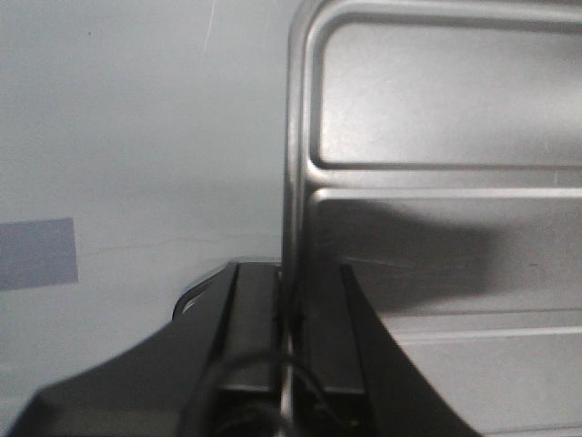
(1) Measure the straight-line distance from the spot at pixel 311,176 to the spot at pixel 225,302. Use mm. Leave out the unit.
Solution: 40
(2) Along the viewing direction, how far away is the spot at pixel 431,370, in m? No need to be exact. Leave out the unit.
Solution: 0.14
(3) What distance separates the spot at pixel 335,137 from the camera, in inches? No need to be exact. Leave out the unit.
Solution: 5
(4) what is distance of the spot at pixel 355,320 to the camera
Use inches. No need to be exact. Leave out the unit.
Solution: 3
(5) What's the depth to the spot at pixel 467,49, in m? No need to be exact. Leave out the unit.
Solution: 0.12
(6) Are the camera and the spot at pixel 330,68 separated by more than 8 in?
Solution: No.
